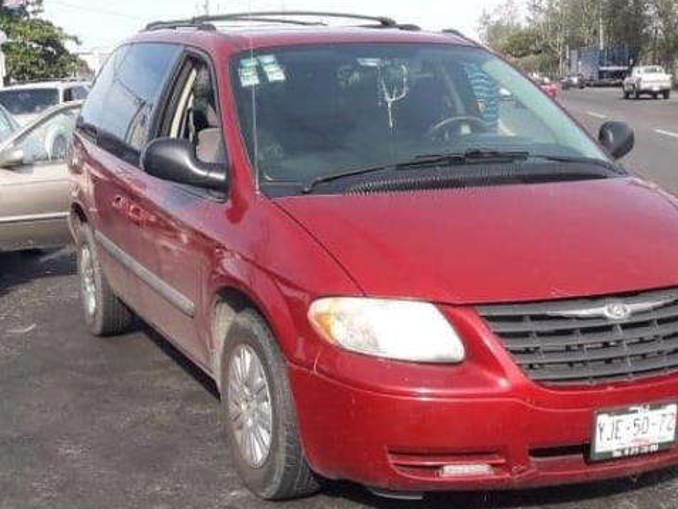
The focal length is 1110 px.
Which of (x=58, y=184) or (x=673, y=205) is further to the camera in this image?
(x=58, y=184)

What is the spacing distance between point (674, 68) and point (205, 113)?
7334cm

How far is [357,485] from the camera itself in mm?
4109

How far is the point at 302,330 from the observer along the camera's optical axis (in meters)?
3.58

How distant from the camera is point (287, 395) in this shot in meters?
3.73

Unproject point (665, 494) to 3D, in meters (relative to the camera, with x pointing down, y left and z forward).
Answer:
(0.86, -1.17, 4.00)

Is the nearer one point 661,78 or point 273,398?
point 273,398

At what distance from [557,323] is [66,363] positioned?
343cm

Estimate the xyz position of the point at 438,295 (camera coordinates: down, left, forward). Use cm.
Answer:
(12, -31, 343)

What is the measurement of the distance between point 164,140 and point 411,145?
998 mm

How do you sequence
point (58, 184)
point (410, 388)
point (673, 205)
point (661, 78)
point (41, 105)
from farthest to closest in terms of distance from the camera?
point (661, 78)
point (41, 105)
point (58, 184)
point (673, 205)
point (410, 388)

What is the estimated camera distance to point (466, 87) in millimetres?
4944

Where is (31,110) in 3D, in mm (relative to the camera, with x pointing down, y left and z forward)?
(-2464, 5245, 18771)

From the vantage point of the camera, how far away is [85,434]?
4853 mm

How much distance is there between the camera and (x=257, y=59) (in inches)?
188

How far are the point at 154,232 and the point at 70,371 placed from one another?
1316mm

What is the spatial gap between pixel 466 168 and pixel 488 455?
1.29m

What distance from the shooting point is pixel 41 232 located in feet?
26.4

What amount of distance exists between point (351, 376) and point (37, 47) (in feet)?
134

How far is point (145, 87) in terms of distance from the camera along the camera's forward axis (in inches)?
221

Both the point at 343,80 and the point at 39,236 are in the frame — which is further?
the point at 39,236

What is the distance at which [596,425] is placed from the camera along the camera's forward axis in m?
3.42

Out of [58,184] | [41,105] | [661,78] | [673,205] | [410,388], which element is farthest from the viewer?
[661,78]
